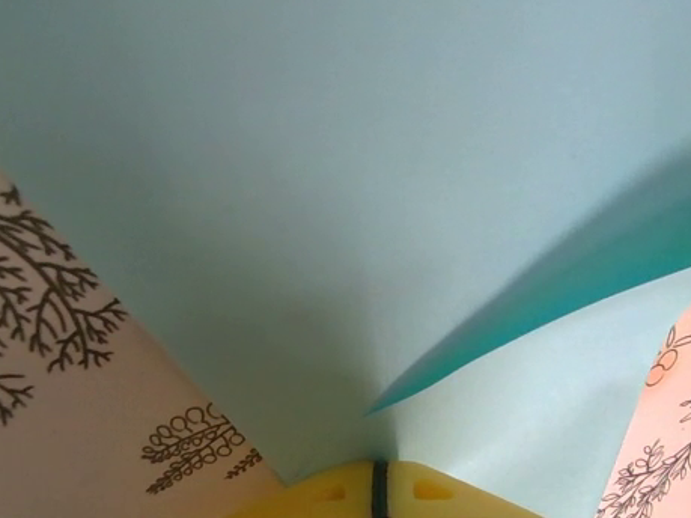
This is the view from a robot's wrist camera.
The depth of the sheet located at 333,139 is 7 centimeters.
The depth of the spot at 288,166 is 7 centimeters.
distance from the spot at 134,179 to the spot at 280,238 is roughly 2 centimeters
